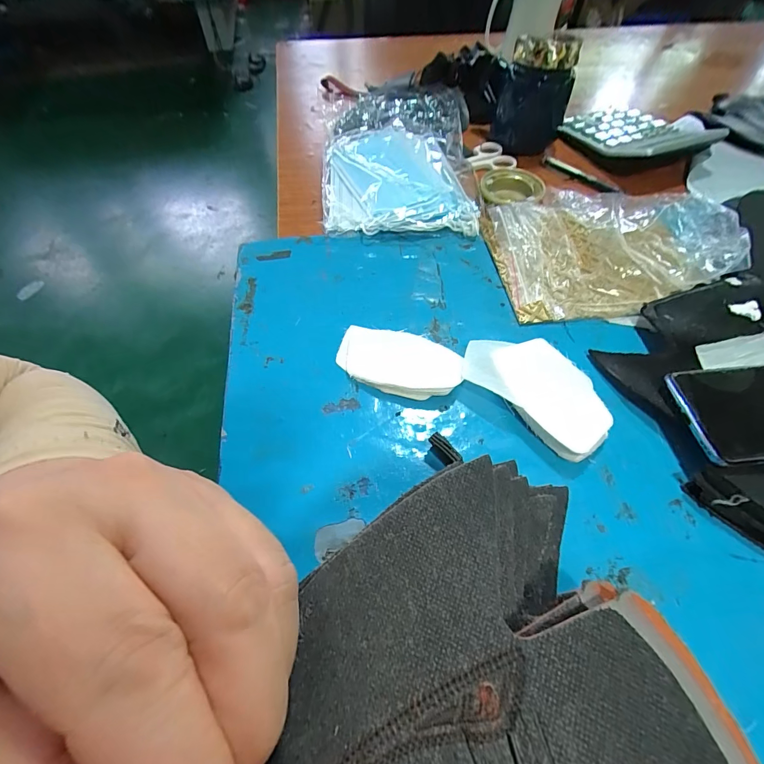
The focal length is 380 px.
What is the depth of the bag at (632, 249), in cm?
37.6
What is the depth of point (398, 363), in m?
0.302
